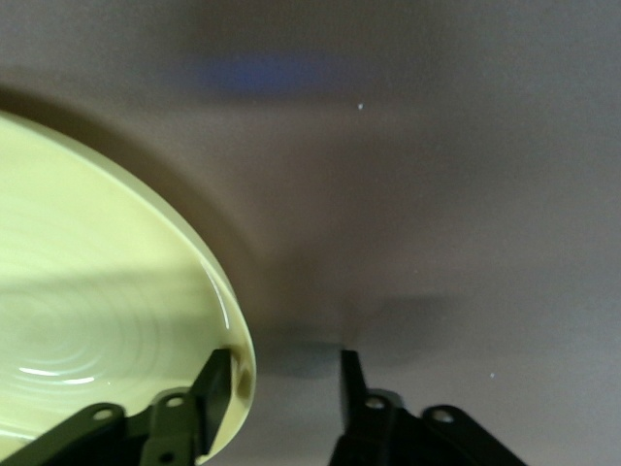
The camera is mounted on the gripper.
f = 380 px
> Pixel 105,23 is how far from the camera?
~3.9 inches
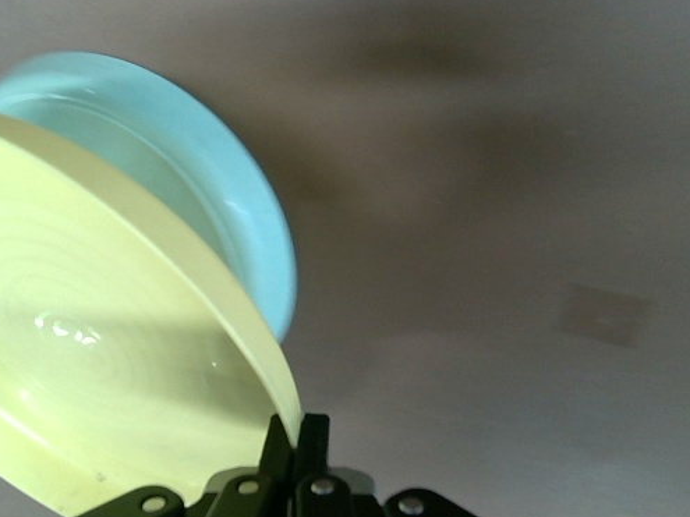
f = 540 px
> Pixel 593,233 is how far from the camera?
~7.9 inches
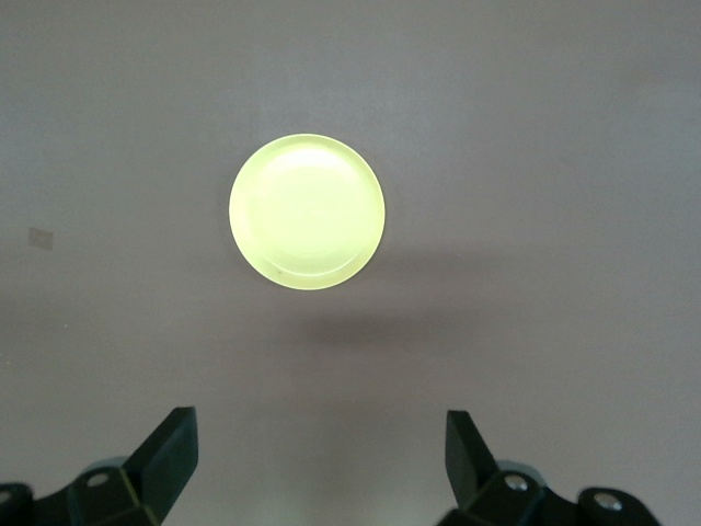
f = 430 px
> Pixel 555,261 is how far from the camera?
~21.0 inches
